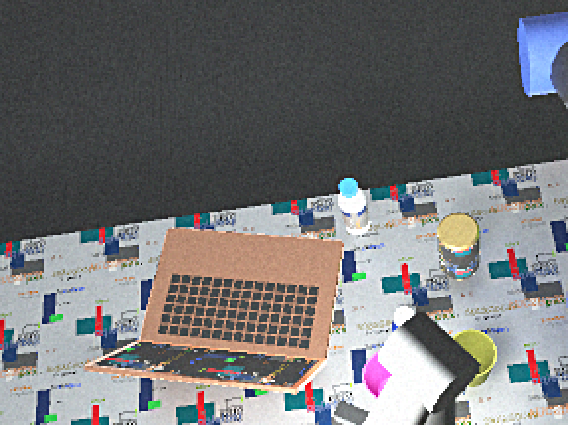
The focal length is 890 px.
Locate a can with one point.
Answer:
(458, 246)

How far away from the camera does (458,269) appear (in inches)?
56.96

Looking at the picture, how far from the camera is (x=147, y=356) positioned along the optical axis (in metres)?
1.41

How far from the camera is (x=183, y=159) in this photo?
8.125 ft

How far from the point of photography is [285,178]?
7.824ft

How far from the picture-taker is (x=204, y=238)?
5.253 ft

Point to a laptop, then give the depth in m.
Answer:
(236, 311), 1.522 m

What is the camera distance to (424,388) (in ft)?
2.56

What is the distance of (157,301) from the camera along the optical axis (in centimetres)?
156.0

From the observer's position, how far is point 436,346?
2.573ft

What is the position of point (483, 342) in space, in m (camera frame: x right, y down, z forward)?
(0.307, 0.200, 1.358)

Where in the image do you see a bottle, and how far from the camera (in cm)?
(353, 206), 147.4 cm

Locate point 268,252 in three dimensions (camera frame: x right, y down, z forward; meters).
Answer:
(-0.027, 0.069, 1.564)
